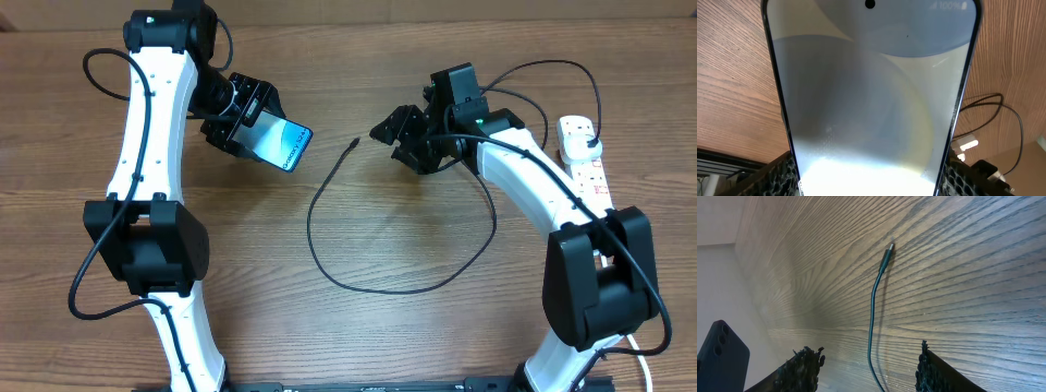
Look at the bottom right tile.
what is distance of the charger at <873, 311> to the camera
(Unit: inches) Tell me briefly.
The depth of the charger at <873, 311> is 9.3 in.
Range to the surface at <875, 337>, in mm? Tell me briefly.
The depth of the surface at <875, 337> is 264 mm.
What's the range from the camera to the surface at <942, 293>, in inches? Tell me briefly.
The range from the camera to the surface at <942, 293> is 6.7 in.
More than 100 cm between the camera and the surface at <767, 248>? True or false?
false
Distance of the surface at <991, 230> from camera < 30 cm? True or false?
true
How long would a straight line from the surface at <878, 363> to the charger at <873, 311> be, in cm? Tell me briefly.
Measured point to point, the surface at <878, 363> and the charger at <873, 311> are 9.6 cm apart.
